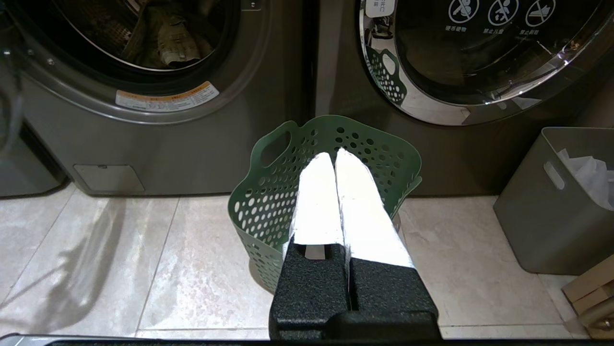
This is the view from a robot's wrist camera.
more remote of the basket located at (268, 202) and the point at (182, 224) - the point at (182, 224)
